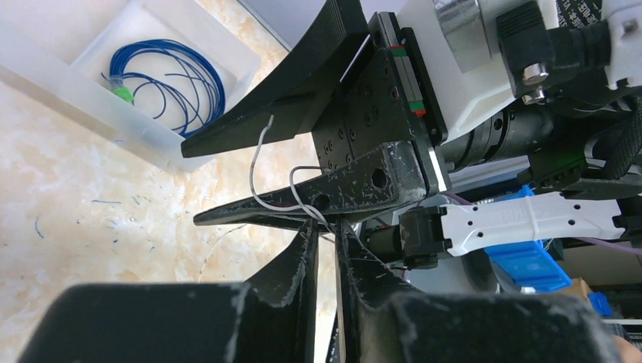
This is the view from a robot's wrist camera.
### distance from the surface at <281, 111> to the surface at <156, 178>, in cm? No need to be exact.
25

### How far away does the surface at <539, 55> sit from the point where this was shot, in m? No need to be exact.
0.08

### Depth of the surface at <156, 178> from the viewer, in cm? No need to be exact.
36

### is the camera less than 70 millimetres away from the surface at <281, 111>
no

